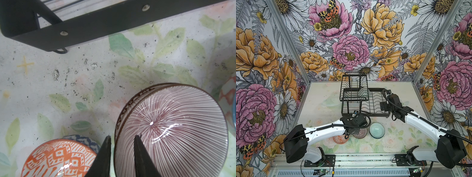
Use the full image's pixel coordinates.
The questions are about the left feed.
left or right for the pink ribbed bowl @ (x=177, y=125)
Right!
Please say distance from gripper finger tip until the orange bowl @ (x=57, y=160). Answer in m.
The gap is 0.141 meters.
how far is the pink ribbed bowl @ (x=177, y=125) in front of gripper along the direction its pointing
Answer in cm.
Around 2.5 centimeters to go.
